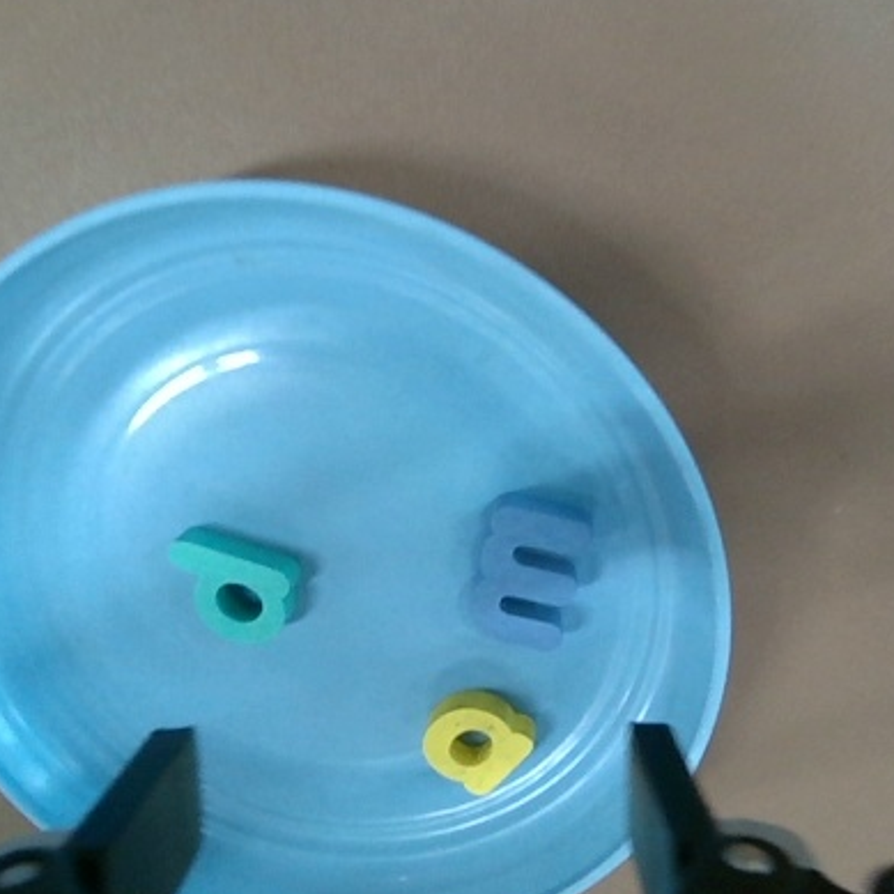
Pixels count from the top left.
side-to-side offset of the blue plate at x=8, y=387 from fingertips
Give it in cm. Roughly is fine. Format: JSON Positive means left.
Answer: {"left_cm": 10}
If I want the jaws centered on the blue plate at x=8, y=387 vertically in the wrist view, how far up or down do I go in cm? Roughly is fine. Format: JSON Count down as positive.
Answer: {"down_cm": -7}
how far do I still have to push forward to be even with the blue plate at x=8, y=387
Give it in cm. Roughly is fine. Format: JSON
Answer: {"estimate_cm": 5}
